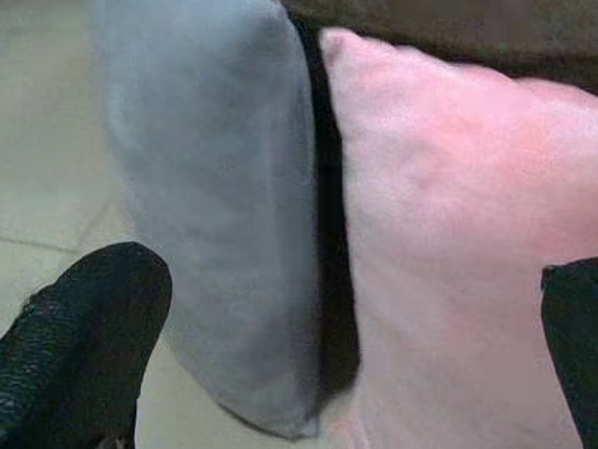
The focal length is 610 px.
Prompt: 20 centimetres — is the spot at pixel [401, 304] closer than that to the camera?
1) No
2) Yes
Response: 1

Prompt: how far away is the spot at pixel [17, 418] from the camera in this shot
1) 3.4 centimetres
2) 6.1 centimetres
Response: 2

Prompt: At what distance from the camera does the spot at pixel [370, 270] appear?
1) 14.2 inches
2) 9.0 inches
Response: 1

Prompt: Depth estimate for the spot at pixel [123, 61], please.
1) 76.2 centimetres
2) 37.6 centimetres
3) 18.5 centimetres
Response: 2

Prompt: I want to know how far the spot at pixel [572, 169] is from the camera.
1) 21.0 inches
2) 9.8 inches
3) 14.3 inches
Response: 2

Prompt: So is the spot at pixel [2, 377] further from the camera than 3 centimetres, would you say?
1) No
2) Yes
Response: 2

